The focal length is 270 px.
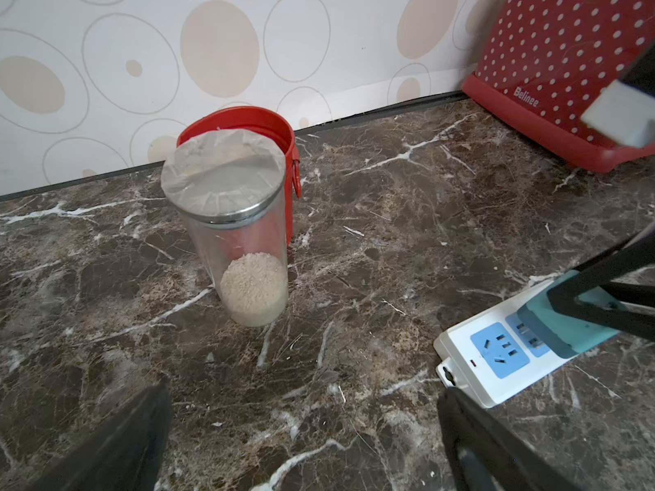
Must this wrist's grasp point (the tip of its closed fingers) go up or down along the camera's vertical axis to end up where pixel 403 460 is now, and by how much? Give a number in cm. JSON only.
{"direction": "down", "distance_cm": 10.2}

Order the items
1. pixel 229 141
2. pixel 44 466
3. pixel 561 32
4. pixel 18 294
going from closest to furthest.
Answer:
pixel 229 141 → pixel 44 466 → pixel 18 294 → pixel 561 32

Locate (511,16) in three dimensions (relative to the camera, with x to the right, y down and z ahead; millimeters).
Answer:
(278, -326, 448)

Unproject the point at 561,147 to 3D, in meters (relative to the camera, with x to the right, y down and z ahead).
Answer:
(0.326, -0.130, 0.421)

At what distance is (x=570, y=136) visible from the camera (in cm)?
41.1

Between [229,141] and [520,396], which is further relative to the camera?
[520,396]

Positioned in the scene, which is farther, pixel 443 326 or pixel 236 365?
pixel 443 326

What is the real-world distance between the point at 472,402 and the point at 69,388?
29.7 cm

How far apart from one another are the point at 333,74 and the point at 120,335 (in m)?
0.455

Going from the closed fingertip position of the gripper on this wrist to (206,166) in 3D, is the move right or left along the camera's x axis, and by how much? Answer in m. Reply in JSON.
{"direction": "left", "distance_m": 0.059}

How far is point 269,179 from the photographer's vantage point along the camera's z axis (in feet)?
0.488

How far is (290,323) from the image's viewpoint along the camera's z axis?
0.264m

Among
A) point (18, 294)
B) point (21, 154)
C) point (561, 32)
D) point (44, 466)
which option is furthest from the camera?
point (561, 32)

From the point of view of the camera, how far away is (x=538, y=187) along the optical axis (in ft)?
1.327

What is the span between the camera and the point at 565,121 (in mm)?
414

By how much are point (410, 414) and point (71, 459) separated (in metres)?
0.231

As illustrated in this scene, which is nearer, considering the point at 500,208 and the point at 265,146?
the point at 265,146

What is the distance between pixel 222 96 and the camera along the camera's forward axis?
396 millimetres

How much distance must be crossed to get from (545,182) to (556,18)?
0.202 meters

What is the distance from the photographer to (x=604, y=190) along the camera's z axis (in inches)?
16.22

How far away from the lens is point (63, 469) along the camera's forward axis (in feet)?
0.183

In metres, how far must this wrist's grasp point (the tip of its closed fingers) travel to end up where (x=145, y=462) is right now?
0.050

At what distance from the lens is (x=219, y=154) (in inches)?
6.13

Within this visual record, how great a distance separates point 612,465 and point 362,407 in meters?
0.188

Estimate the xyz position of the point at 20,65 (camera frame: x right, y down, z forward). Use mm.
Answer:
(-342, -188, 273)

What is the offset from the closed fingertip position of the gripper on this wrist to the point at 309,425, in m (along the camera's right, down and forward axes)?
(-0.006, 0.084, 0.125)

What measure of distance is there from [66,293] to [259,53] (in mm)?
369
